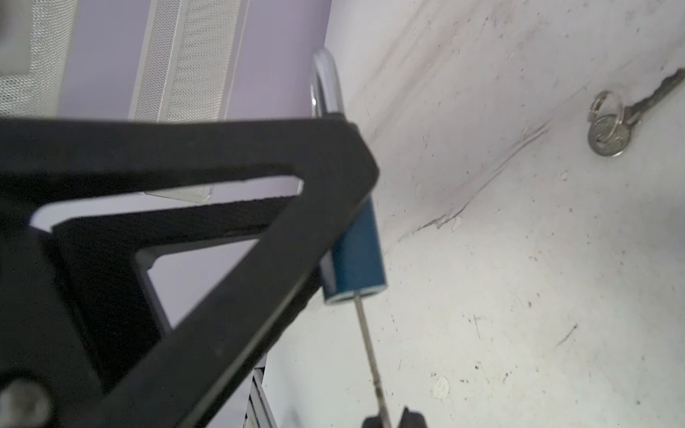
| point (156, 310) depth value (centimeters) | 10.6 |
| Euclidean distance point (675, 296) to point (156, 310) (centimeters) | 16.3 |
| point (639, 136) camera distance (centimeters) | 13.5 |
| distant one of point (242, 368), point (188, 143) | point (242, 368) |
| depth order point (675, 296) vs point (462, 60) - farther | point (462, 60) |
